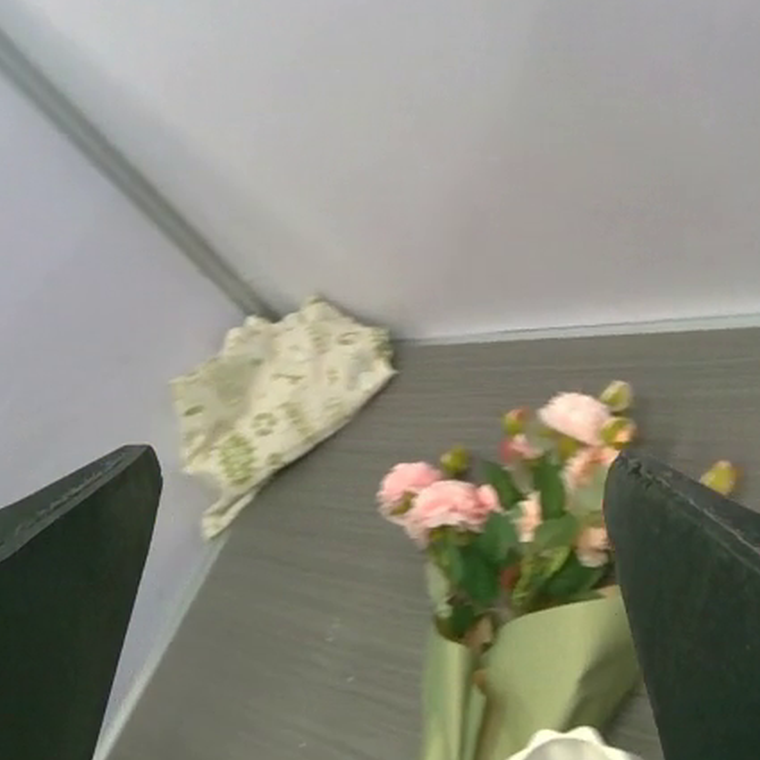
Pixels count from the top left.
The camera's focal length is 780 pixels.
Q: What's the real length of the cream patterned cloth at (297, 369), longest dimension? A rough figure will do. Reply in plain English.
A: End to end, the cream patterned cloth at (297, 369) spans about 29 cm.
